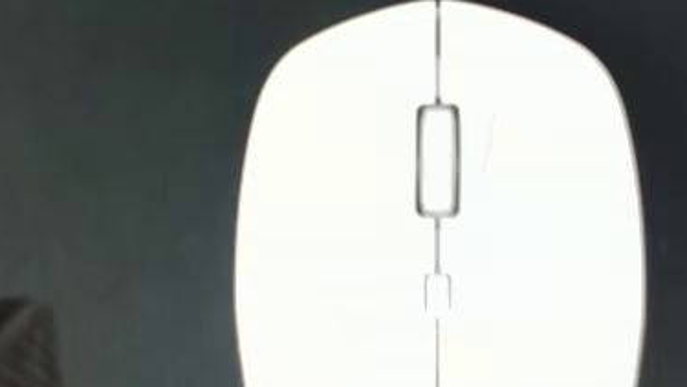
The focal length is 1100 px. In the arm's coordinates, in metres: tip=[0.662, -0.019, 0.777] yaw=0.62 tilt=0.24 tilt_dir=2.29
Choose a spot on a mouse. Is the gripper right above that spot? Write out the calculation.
Mouse: pixel (440, 241)
Going straight down, the gripper lands at: (411, 238)
Offset right in the image ≈ 0.005 m
Offset up in the image ≈ 0.000 m
Image right, in the arm's axes = (cos(yaw), sin(yaw)) = (cos(0.62), sin(0.62)) = (0.814, 0.581)
Image up, in the arm's axes = (-sin(yaw), cos(yaw)) = (-0.581, 0.814)
Move = offset right × image right + offset up × image up = 0.005 × (0.814, 0.581) + 0.000 × (-0.581, 0.814) = (0.004, 0.003) m
New position = tip + move = (0.662, -0.019) + (0.004, 0.003) = (0.666, -0.016) m
Length of the move = √(0.004² + 0.003²) = 0.005 m
Lined up (within 0.02 m)? 0.005 < 0.02, so yes
